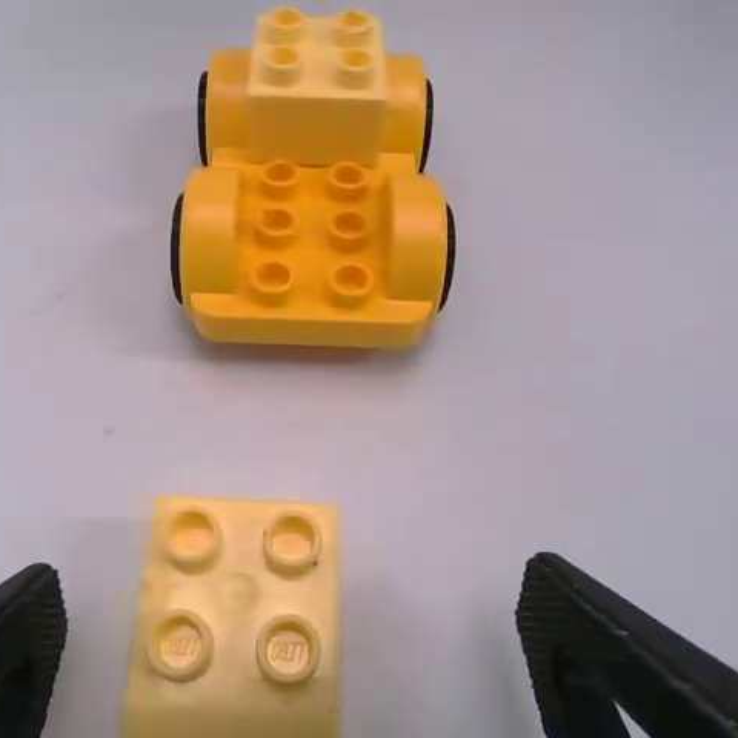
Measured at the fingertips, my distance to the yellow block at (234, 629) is 1.0 cm.
